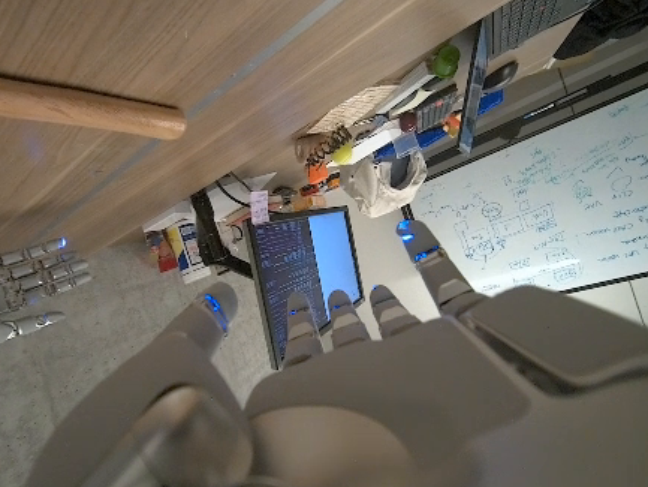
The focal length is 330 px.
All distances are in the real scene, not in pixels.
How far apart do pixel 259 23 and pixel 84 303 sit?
0.997 metres

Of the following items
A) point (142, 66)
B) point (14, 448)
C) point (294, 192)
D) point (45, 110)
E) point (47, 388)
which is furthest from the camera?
point (294, 192)

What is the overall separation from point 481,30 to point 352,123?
12.99 inches

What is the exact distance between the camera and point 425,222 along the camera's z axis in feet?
6.526

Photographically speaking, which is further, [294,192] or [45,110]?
[294,192]

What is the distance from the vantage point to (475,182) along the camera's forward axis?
1.876 metres

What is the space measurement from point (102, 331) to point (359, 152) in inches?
40.84

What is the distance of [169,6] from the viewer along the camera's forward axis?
27.1 cm

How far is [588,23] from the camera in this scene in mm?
1153

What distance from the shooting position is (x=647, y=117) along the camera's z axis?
1.611 m

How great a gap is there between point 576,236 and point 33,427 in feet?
7.310

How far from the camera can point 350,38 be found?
1.441 ft

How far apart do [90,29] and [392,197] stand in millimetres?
1489

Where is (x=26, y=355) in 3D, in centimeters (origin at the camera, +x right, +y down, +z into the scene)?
(-79.6, 27.6, 79.0)

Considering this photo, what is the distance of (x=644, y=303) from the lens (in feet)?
6.136

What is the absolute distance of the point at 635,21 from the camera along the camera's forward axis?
1.175 m

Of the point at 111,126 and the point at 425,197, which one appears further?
the point at 425,197

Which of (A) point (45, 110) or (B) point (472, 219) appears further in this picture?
(B) point (472, 219)

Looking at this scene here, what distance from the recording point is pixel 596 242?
171.3 cm

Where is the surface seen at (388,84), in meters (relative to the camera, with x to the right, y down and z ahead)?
(0.128, -0.298, 0.716)

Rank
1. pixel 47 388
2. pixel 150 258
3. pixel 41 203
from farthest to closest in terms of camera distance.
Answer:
pixel 150 258 → pixel 47 388 → pixel 41 203

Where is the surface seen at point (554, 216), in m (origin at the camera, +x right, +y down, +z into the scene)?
(1.111, -0.114, 1.765)

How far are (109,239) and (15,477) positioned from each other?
1.874 feet
